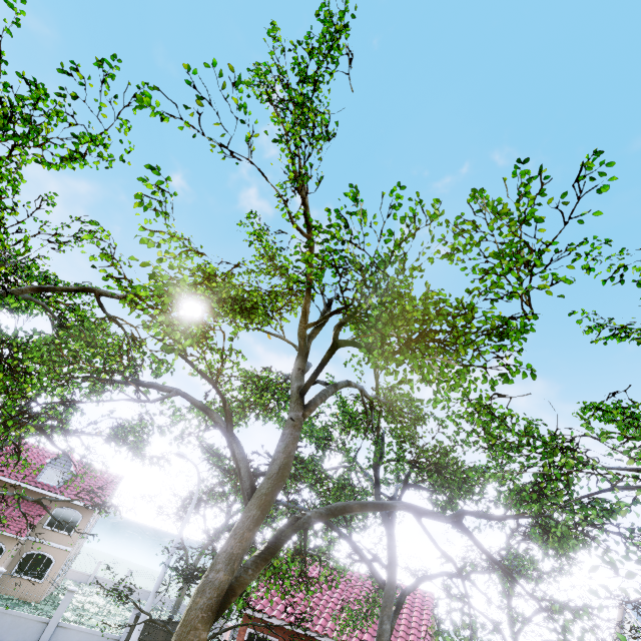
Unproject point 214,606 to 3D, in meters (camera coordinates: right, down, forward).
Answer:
(-1.51, 4.09, 4.59)

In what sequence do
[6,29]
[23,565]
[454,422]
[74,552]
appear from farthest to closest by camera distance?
[74,552] > [23,565] > [454,422] > [6,29]

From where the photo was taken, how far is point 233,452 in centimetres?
682

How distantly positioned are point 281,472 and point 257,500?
608mm

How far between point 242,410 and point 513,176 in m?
8.82

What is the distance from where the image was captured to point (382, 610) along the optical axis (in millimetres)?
11320

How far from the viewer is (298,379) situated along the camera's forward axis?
25.9 ft

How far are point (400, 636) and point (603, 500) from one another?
16.3 m

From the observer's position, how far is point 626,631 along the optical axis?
20.9 meters

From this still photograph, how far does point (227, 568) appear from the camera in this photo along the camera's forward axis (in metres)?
4.85

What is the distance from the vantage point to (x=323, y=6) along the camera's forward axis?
27.4ft

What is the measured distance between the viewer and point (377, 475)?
1503 cm

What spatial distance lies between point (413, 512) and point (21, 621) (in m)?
22.6

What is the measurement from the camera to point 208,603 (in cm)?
456

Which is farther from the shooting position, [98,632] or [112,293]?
[98,632]

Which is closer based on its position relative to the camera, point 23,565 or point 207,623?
point 207,623

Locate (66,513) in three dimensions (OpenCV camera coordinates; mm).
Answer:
(-20783, 15782, 26234)

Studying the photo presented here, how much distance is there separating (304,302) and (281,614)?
19385 millimetres

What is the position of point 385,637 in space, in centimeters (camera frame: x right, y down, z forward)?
(217, 1063, 1075)

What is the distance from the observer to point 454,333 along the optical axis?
21.0 ft

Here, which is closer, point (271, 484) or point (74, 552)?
point (271, 484)

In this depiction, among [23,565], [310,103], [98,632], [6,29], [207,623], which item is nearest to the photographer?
[207,623]

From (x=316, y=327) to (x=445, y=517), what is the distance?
214 inches
